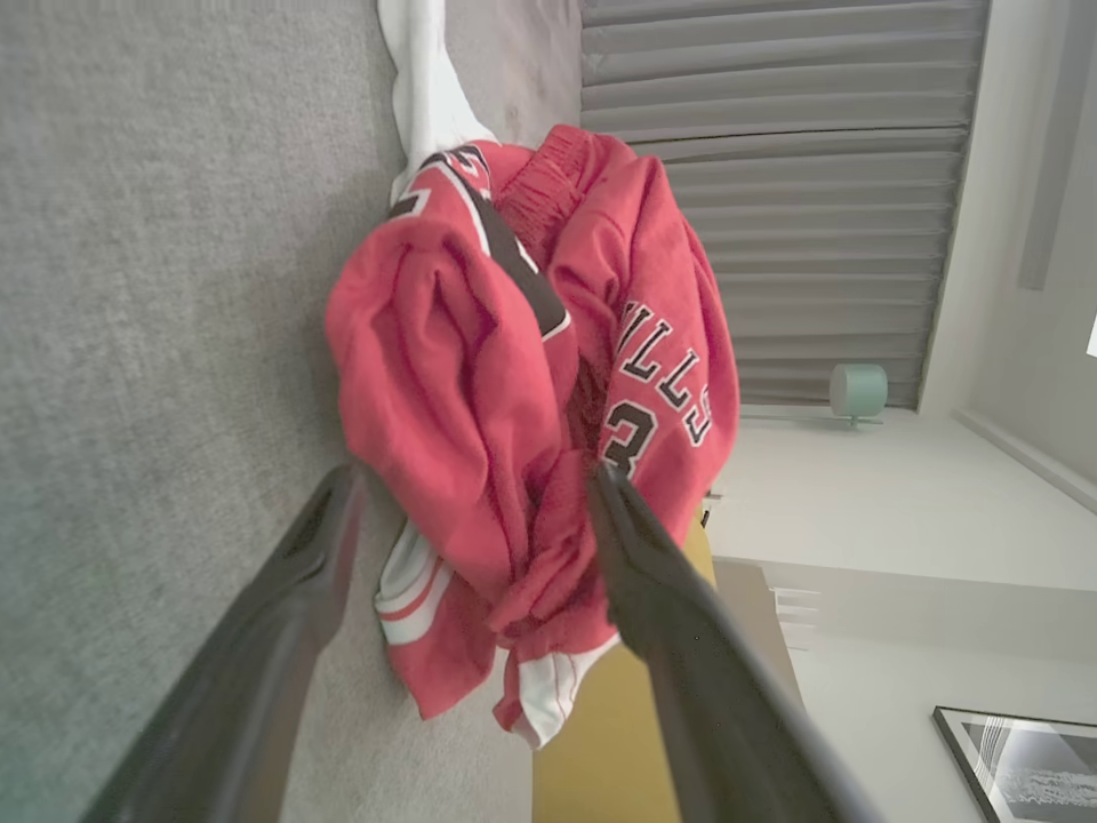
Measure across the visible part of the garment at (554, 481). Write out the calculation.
Real size ≈ 17.9 cm
Endpoints: (492, 143), (589, 665)
Size in pixels = √((589 - 492)² + (665 - 143)²) = 531 px
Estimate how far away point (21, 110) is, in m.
0.077
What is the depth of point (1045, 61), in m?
2.523
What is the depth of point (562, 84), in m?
2.576
